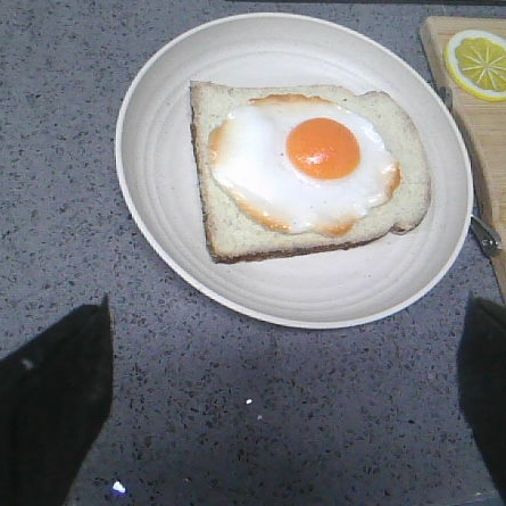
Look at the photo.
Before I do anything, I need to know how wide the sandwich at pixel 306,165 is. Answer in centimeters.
13.5 cm.
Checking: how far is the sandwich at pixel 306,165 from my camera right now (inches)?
11.9 in.
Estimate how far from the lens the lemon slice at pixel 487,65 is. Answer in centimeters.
38.4 cm.
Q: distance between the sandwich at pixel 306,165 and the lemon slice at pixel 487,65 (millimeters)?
168 mm.
